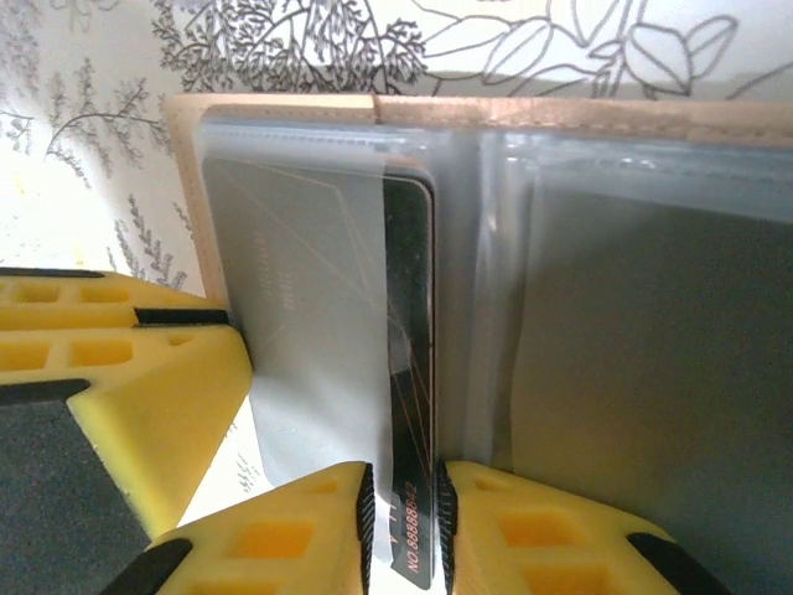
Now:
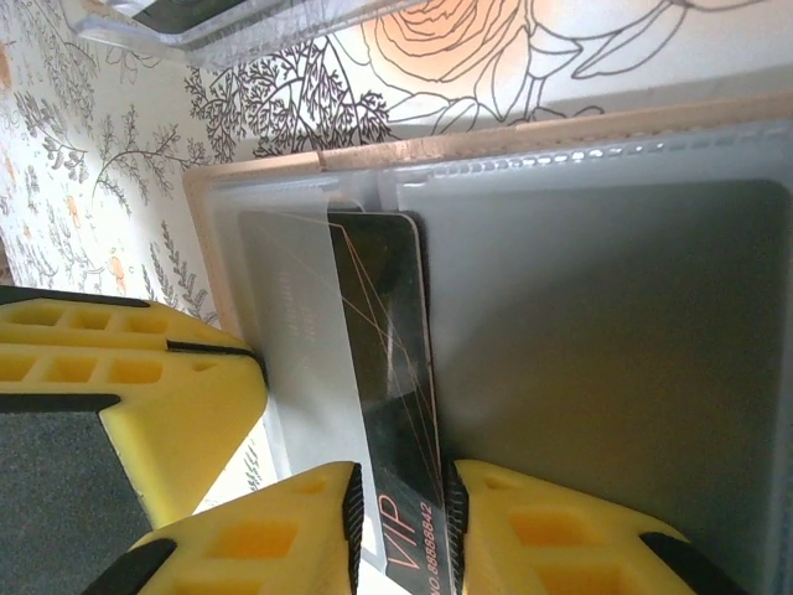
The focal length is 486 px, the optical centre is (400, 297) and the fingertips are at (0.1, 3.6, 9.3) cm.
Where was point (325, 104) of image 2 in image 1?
[338, 40]
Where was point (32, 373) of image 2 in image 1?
out of view
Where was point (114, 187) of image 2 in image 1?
[69, 158]
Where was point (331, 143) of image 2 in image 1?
[346, 88]
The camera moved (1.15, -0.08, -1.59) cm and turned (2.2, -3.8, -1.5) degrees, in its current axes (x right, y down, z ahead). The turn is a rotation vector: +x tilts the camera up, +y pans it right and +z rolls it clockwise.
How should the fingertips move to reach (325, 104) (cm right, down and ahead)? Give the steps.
In image 1: (338, 40)
Lens distortion: small
With the camera's turn undone = (338, 40) rotated by (-2.2, 3.8, 1.5) degrees = (378, 64)
Disparity in x = 378 - 325 = 53 px
Pixels from centre = 378 - 400 = -22 px
Depth = (focal length * move right - pixels from centre * move ahead) / disparity = (486 * 1.15 - (-22) * (-1.59)) / 53 = (558.9 - 34.98) / 53 = 523.92 / 53 = 9.9 cm
Right of the camera = (x - centre x) * depth / focal length = (325 - 400) * 9.9 / 486 = -1.5 cm
Down from the camera = (y - centre y) * depth / focal length = (104 - 297) * 9.9 / 486 = -3.9 cm
Offset = (right, down, depth) - fingertips = (-1.5, -3.9, 9.9) - (0.1, 3.6, 9.3) = (-1.6, -7.5, 0.6) cm
Between the fingers? no
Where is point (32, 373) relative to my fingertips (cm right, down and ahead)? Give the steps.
In image 1: out of view, so can't triangulate
Estimated depth ~ 9.5 cm
Right of the camera = (x - centre x) * depth / focal length = (32 - 400) * 9.5 / 486 = -7.2 cm
Down from the camera = (y - centre y) * depth / focal length = (373 - 297) * 9.5 / 486 = 1.5 cm
Offset = (right, down, depth) - fingertips = (-7.2, 1.5, 9.5) - (0.1, 3.6, 9.3) = (-7.3, -2.1, 0.2) cm
Between the fingers? no
